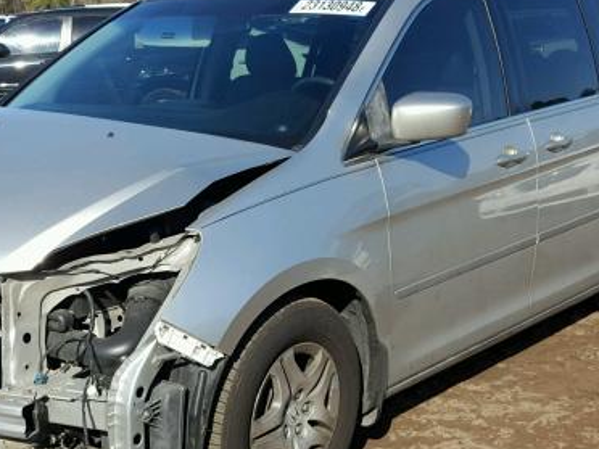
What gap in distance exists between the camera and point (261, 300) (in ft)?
10.5

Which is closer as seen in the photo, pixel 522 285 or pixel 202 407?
pixel 202 407

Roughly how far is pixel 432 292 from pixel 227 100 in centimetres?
110

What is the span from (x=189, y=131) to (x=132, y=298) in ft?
2.81

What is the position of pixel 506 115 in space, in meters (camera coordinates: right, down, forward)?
(0.90, -0.48, 4.48)

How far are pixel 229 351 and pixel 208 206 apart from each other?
49 cm

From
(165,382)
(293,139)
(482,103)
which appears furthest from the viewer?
(482,103)

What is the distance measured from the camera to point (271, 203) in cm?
335

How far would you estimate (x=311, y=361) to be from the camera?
353 centimetres

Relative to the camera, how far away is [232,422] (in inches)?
125

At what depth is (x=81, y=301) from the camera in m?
3.18

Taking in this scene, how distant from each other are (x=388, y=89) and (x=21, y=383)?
1765 millimetres

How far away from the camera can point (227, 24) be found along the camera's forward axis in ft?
14.4

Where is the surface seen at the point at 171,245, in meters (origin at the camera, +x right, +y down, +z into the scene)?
(-0.40, 0.07, 3.16)

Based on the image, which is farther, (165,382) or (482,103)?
(482,103)

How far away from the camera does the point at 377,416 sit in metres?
3.86

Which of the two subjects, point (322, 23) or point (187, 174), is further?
point (322, 23)

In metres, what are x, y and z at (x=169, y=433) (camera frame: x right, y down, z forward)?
(-0.38, 0.62, 3.00)

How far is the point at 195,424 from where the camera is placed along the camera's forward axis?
3.06 m

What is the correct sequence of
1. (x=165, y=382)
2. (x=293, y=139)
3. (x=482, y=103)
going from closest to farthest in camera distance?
(x=165, y=382)
(x=293, y=139)
(x=482, y=103)

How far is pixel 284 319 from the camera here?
332 centimetres

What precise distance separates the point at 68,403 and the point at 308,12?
2.01 m

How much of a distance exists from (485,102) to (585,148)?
31.6 inches
